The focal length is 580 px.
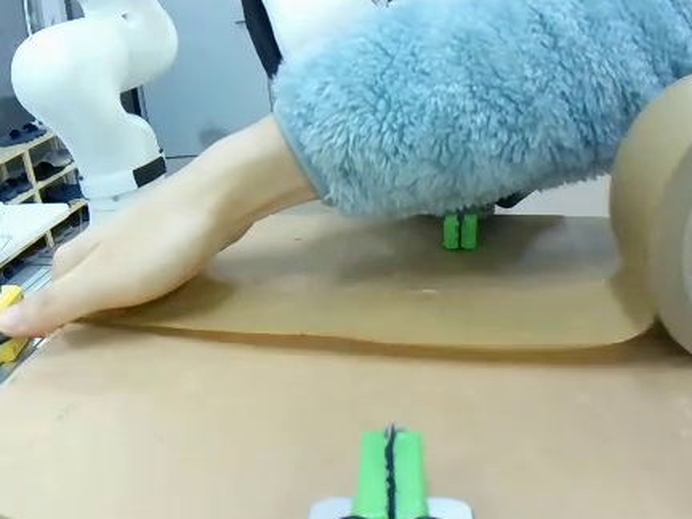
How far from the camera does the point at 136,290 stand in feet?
0.784

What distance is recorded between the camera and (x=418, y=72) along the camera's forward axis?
0.703 ft

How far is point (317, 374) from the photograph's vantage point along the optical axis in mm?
212

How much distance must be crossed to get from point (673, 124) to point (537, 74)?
5.9 centimetres

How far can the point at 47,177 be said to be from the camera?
9.581 feet

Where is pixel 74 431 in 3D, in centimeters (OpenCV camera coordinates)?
(-10.2, 6.2, 19.0)

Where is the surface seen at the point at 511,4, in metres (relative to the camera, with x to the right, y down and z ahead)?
(0.065, -0.103, 0.207)

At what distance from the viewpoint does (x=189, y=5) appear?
350.1 centimetres

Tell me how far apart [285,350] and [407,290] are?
0.064m

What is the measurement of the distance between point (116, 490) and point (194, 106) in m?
3.991

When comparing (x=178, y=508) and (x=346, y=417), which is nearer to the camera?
(x=178, y=508)

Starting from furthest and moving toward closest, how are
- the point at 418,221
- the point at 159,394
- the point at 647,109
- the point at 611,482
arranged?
the point at 418,221 → the point at 159,394 → the point at 647,109 → the point at 611,482

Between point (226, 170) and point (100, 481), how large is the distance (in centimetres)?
13.6

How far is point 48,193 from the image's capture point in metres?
2.947

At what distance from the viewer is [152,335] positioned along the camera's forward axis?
0.246 m

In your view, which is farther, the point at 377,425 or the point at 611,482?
the point at 377,425

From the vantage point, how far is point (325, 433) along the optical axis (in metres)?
0.182

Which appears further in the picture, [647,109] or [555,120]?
[555,120]

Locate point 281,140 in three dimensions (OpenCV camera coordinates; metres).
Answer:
(-0.027, -0.050, 0.237)

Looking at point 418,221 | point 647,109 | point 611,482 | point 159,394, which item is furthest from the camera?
point 418,221

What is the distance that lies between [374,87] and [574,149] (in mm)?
84

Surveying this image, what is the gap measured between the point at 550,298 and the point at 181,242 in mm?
161

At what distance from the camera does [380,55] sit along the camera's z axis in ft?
0.720
